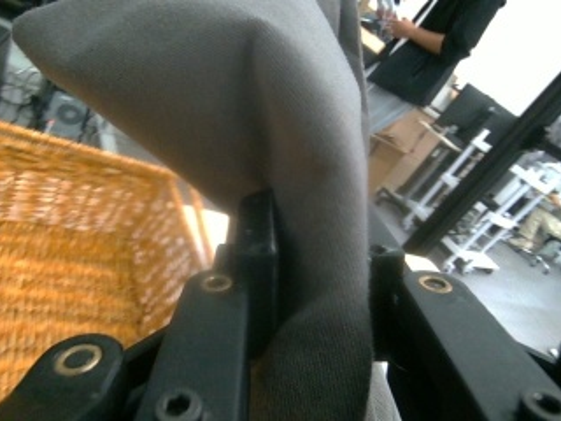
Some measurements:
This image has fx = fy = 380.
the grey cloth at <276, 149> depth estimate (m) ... 0.091
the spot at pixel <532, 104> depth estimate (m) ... 1.378
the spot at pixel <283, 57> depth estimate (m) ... 0.085
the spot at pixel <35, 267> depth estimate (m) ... 0.314
